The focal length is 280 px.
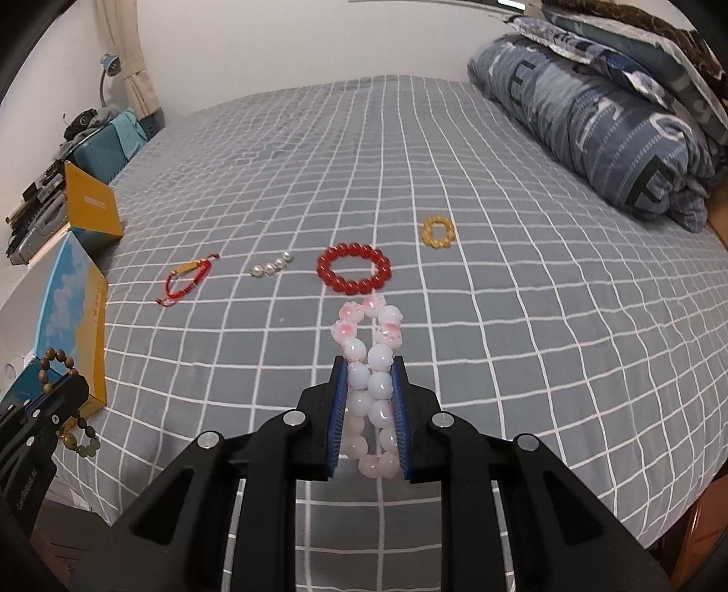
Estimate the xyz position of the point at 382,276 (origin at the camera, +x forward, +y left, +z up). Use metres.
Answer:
(0.280, -0.011, 0.020)

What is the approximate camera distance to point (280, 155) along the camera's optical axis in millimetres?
552

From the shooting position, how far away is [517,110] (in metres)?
0.607

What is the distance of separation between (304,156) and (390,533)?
62.3 centimetres

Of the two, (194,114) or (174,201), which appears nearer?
(174,201)

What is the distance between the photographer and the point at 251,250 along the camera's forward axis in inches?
12.81

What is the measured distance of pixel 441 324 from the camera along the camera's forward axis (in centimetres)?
24.6

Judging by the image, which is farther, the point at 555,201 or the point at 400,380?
the point at 555,201

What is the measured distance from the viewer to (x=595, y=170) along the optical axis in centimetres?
38.6

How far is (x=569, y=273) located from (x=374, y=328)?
0.273 m

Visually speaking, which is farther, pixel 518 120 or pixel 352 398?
pixel 518 120

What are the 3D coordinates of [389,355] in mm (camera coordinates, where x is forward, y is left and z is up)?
(116, -7, -25)

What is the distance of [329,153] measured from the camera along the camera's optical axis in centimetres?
53.3

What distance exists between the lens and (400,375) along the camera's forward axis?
0.103 metres

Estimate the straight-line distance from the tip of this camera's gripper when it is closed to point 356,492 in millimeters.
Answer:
104

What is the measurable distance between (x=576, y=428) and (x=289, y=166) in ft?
1.970

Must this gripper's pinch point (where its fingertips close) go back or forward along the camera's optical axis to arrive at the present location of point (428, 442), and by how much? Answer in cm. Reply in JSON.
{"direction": "back", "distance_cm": 6.1}

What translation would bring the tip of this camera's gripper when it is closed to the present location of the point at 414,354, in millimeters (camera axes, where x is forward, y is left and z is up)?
(101, -35, -12)

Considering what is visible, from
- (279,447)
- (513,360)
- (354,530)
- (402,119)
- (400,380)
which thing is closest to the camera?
(279,447)

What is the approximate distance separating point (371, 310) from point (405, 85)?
1028 millimetres

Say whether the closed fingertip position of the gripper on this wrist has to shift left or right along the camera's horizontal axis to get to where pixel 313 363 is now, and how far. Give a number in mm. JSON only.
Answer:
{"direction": "left", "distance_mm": 50}

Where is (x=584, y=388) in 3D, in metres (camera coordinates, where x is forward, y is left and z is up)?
(0.189, -0.193, -0.083)

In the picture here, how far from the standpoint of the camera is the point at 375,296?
0.455 feet

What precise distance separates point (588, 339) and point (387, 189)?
0.344m

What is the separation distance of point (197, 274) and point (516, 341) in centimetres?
35.6

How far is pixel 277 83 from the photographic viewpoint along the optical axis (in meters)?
0.867

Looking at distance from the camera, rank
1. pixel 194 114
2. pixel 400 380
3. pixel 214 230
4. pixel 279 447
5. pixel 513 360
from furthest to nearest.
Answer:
pixel 194 114
pixel 214 230
pixel 513 360
pixel 400 380
pixel 279 447
